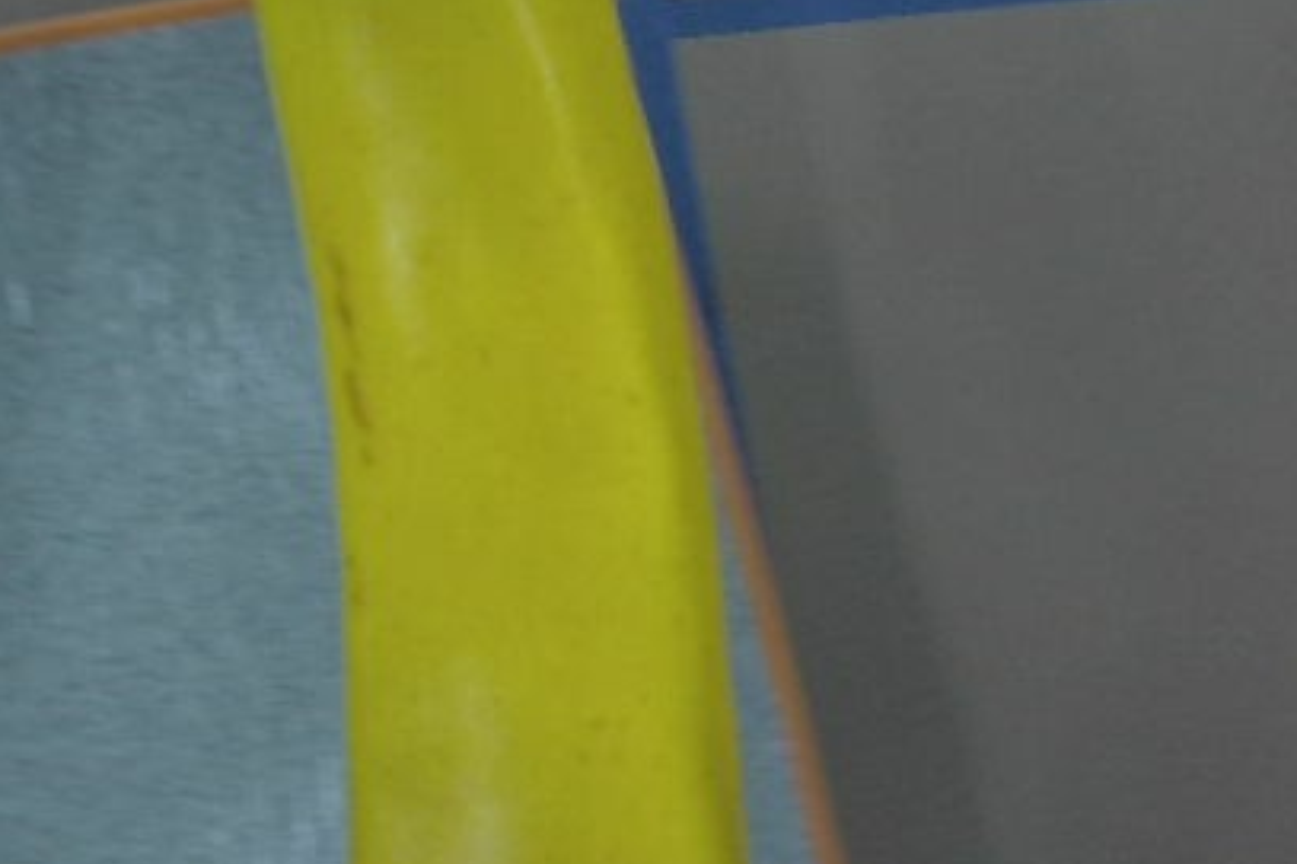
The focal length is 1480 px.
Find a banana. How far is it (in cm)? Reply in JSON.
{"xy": [454, 361], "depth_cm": 14.7}
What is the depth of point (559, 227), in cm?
14.7
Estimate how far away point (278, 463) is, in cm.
26.3
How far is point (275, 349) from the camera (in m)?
0.268
